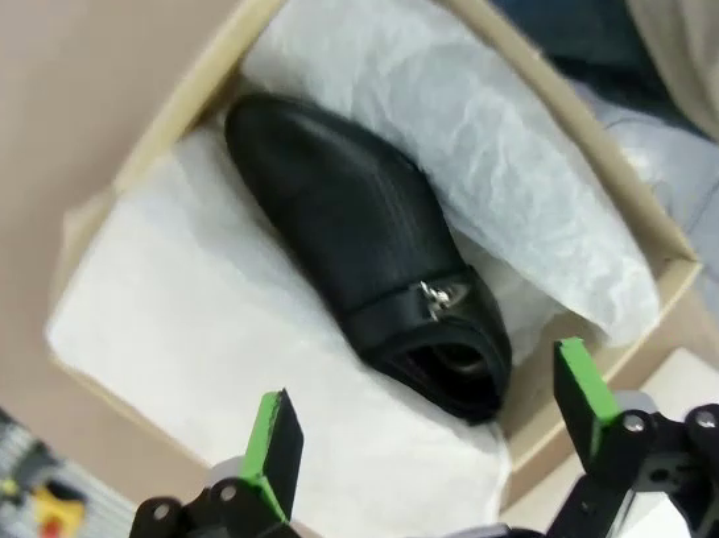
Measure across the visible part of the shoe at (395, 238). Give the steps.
Actual size ≈ 9.0 cm
Endpoints: (316, 289), (442, 209)
Size in pixels = √((442 − 316)² + (289 − 209)²) = 149 px
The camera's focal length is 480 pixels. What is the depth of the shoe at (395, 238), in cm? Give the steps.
Distance from the camera = focal length × actual size ÷ size in pixels = 480 × 9.0 ÷ 149 = 29.0 cm
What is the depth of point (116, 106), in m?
0.329
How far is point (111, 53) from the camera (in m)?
0.314
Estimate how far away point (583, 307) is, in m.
0.291
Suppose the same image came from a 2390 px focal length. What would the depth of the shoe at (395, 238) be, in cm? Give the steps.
Distance from the camera = focal length × actual size ÷ size in pixels = 2390 × 9.0 ÷ 149 = 144.4 cm
